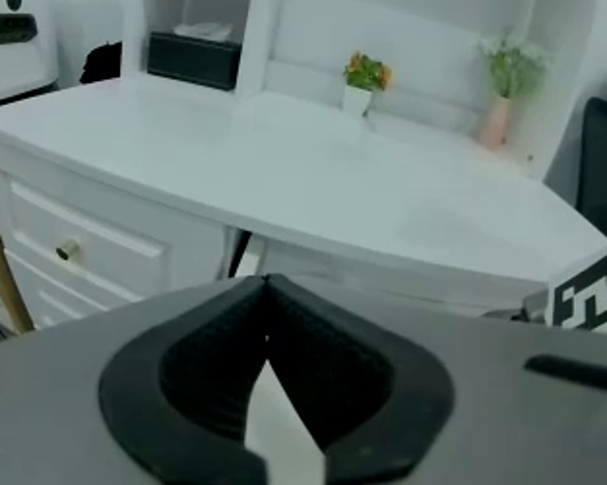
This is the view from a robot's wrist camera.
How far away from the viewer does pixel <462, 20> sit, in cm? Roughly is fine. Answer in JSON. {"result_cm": 57}
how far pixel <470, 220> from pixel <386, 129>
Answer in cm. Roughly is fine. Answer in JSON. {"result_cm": 35}
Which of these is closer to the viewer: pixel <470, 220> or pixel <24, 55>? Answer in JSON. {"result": "pixel <470, 220>"}
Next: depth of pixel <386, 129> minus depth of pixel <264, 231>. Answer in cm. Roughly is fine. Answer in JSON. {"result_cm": 36}
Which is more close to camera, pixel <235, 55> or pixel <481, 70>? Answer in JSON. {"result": "pixel <235, 55>"}
